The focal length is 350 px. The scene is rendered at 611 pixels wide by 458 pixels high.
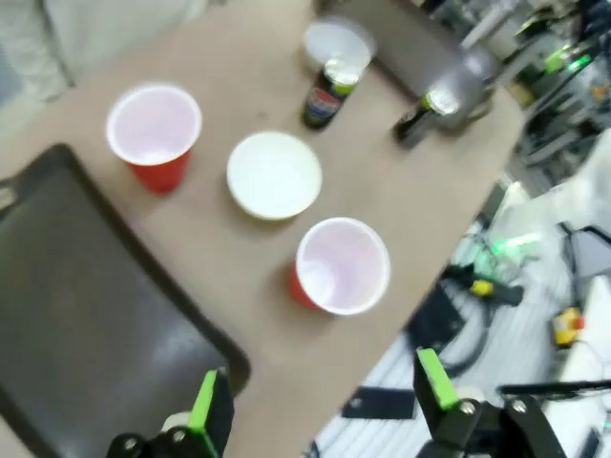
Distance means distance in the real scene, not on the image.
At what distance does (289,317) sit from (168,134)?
264 mm

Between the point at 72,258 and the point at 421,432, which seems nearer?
the point at 72,258

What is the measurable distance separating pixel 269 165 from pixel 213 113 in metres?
0.112

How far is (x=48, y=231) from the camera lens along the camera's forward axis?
333 millimetres

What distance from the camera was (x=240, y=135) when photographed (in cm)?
45.5

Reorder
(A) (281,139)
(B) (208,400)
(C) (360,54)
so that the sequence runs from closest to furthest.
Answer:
(B) (208,400) → (A) (281,139) → (C) (360,54)

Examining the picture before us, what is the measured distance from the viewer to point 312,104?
0.455 metres

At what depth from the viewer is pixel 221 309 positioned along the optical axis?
0.394 meters

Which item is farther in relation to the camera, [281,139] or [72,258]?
[281,139]

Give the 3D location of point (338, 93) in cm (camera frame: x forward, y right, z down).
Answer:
(42.9, 5.3, -18.9)

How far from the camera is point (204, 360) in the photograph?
37.1 centimetres

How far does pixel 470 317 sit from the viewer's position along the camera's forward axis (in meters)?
0.732

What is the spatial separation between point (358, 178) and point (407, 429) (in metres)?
0.510

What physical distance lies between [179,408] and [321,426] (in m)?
0.183

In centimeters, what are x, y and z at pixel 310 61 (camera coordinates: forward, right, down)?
(53.0, 2.1, -29.3)

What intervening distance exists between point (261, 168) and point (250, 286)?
0.150 metres

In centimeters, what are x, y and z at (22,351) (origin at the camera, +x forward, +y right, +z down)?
(28.6, -31.2, 13.0)

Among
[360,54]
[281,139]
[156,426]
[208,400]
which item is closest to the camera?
[208,400]

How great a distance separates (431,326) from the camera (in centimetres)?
67.2

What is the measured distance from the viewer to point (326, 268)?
0.425 metres

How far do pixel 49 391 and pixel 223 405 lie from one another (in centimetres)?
32.2

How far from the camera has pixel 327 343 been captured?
43.7 centimetres

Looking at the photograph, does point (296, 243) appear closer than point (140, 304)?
No
